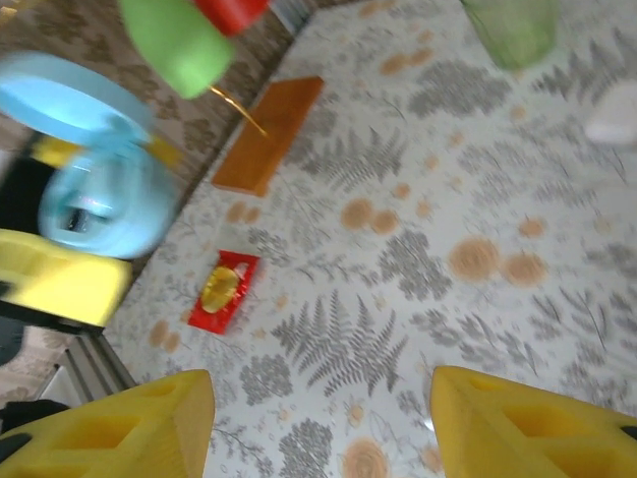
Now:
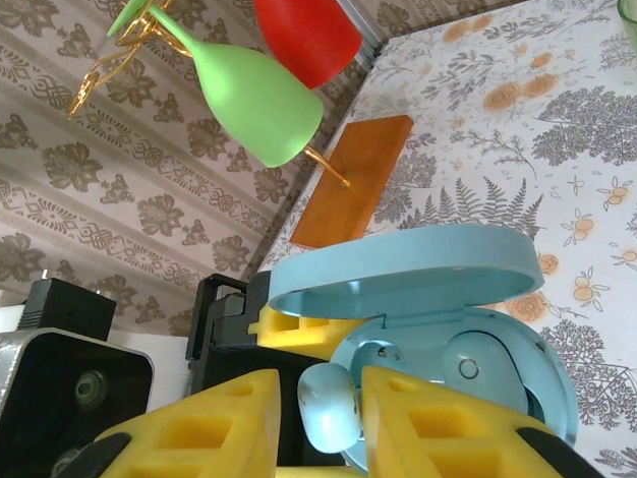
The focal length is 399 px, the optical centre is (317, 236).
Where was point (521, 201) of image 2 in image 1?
[393, 145]
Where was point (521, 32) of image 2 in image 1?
[415, 13]
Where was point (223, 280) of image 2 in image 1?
moved
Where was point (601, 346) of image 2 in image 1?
[427, 245]
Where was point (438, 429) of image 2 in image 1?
on the gripper
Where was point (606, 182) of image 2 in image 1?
[450, 130]
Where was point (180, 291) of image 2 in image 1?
hidden
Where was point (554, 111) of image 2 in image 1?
[426, 76]
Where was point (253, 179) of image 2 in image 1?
[183, 127]
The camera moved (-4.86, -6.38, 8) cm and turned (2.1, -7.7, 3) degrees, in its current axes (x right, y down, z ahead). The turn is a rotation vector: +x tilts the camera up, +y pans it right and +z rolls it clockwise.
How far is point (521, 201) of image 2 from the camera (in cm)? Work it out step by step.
Match in image 1: (393, 145)
Lens distortion: small
Corrected for the turn = (393, 145) rotated by (-2.1, 7.7, -3) degrees = (445, 152)
Disparity in x = 445 - 521 = -76 px
Pixels from centre = 445 - 317 = 128 px
Depth = (focal length * move right - pixels from centre * move ahead) / disparity = (399 * (-4.86) - 128 * 8) / (-76) = (-1939.14 - 1024) / (-76) = -2963.14 / (-76) = 39.0 cm
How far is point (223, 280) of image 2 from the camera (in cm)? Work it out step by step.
Match in image 1: it moved, so can't triangulate
Estimated depth ~ 16.2 cm
